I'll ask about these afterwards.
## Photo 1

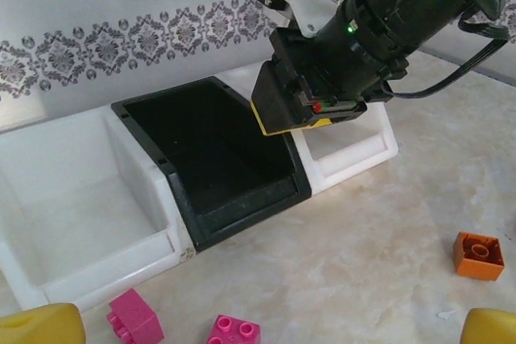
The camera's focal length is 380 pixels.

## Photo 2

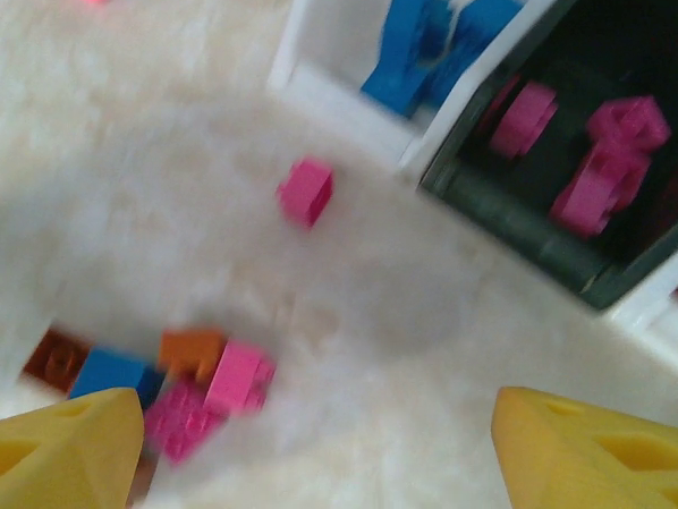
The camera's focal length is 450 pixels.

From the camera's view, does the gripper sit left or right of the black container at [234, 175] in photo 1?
right
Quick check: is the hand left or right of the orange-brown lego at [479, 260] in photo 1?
left
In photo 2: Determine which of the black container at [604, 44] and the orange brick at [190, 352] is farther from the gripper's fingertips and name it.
the black container
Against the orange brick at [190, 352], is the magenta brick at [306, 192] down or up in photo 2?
up
